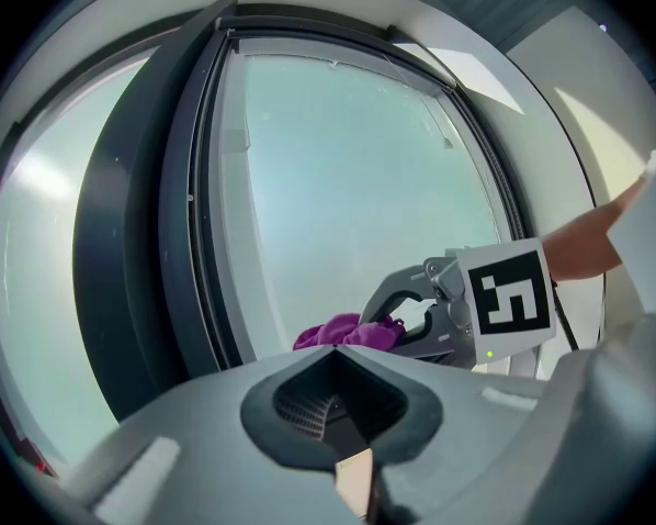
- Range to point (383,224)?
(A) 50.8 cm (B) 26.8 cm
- B
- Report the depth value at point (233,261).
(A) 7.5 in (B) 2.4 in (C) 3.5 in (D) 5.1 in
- A
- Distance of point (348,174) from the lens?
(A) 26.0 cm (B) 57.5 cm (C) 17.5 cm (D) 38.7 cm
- A
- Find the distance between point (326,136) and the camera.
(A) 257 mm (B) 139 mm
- A
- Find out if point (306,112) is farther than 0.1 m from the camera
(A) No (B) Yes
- B
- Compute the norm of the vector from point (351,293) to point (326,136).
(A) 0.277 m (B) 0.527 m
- A
